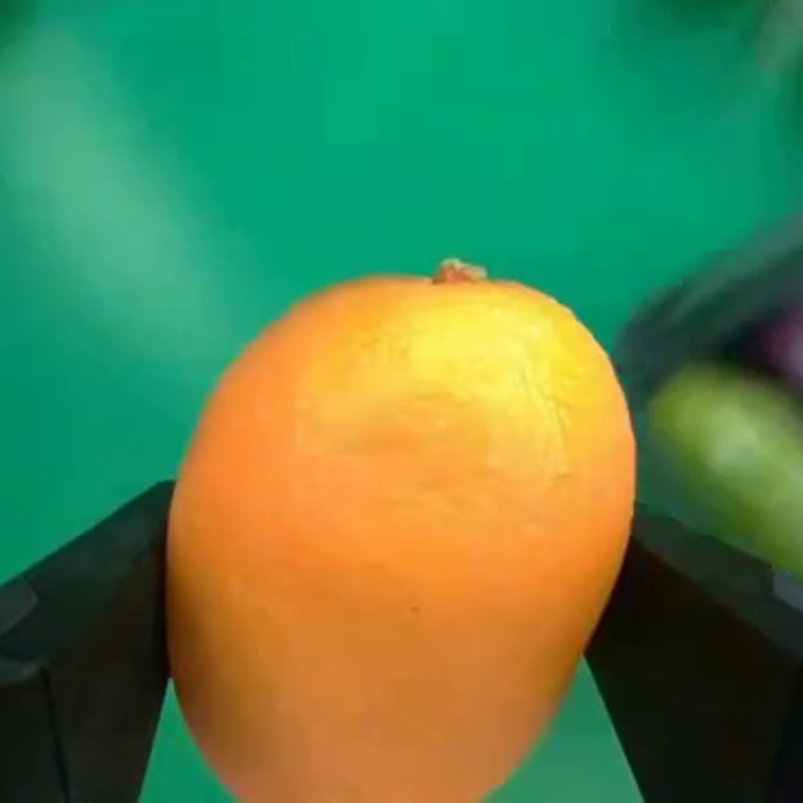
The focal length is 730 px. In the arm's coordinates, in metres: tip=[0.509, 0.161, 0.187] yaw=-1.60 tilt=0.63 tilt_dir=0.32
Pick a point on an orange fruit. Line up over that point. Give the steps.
Orange fruit: pixel (404, 536)
Spot straight below the gripper: (394, 524)
Offset right in the image ≈ 0.006 m
Offset up in the image ≈ -0.004 m
Image right, in the arm's axes = (cos(yaw), sin(yaw)) = (cos(-1.60), sin(-1.60)) = (-0.029, -1.000)
Image up, in the arm's axes = (-sin(yaw), cos(yaw)) = (1.000, -0.029)
Move = offset right × image right + offset up × image up = 0.006 × (-0.029, -1.000) + (-0.004) × (1.000, -0.029) = (-0.004, -0.006) m
Goal = tip + move = (0.509, 0.161) + (-0.004, -0.006) = (0.505, 0.155) m
Distance to move = √((-0.004)² + (-0.006)²) = 0.007 m
Already lined up (within 0.02 m)? 0.007 < 0.02, so yes
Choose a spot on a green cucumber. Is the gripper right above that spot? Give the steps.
Green cucumber: pixel (772, 502)
Spot straight below the gripper: (394, 524)
Offset right in the image ≈ 0.100 m
Offset up in the image ≈ 0.014 m
Image right, in the arm's axes = (cos(yaw), sin(yaw)) = (cos(-1.60), sin(-1.60)) = (-0.029, -1.000)
Image up, in the arm's axes = (-sin(yaw), cos(yaw)) = (1.000, -0.029)
Move = offset right × image right + offset up × image up = 0.100 × (-0.029, -1.000) + 0.014 × (1.000, -0.029) = (0.011, -0.100) m
Goal = tip + move = (0.509, 0.161) + (0.011, -0.100) = (0.520, 0.061) m
Distance to move = √(0.011² + (-0.100)²) = 0.101 m
Lined up (within 0.02 m)? 0.101 ≥ 0.02, so no
